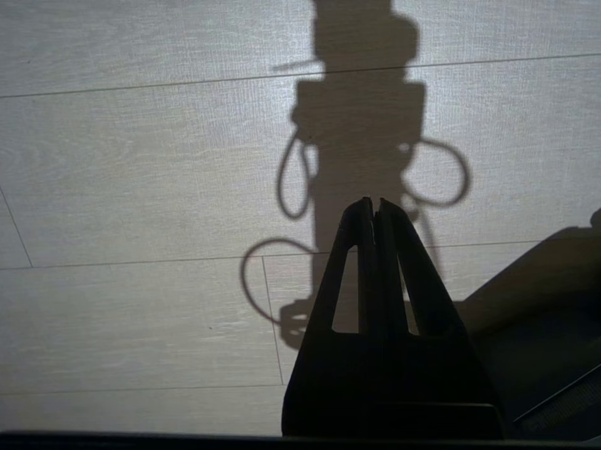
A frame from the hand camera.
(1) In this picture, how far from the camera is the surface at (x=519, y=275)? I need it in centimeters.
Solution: The depth is 45.9 cm.
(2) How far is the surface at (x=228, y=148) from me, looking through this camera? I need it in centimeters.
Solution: Approximately 44.2 cm.
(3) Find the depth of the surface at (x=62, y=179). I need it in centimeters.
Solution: Close to 47.8 cm.
